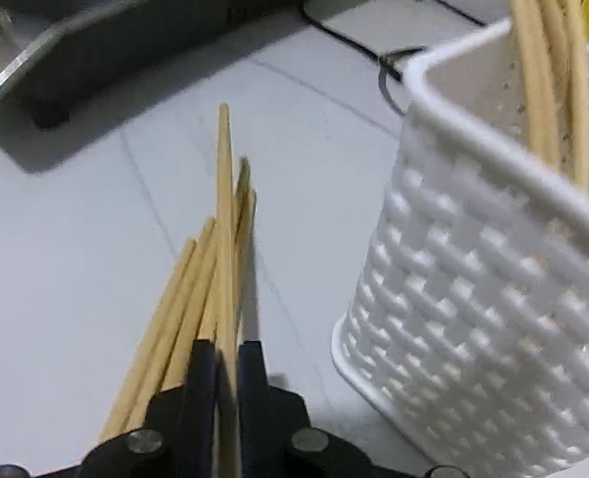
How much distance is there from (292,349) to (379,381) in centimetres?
3.9

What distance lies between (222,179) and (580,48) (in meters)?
0.15

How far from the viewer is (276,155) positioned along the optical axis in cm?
24.4

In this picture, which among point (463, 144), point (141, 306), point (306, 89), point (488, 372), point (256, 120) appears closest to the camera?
point (463, 144)

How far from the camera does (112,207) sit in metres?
0.21

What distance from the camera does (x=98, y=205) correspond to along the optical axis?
209mm

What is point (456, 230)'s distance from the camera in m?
0.09

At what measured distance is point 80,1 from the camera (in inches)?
7.85

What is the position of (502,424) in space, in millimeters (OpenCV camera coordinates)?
(60, 51, 108)

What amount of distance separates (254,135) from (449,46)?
6.68 inches

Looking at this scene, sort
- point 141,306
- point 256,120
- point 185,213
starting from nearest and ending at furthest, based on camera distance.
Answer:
1. point 141,306
2. point 185,213
3. point 256,120

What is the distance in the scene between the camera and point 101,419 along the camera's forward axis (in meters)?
0.14

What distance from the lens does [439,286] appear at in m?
0.10

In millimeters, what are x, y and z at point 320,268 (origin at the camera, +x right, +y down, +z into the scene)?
(12, 13, 197)

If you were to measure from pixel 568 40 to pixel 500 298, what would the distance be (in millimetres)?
95

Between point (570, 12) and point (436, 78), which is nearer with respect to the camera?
point (436, 78)

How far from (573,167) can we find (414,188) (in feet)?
0.26

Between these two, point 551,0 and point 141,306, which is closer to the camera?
point 551,0

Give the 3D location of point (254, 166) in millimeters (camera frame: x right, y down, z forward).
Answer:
(-21, -38, 237)

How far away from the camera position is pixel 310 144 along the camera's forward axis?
253 millimetres

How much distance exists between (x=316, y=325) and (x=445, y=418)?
0.222 ft

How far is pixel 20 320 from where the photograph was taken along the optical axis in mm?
162

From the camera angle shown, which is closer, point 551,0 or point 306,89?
point 551,0
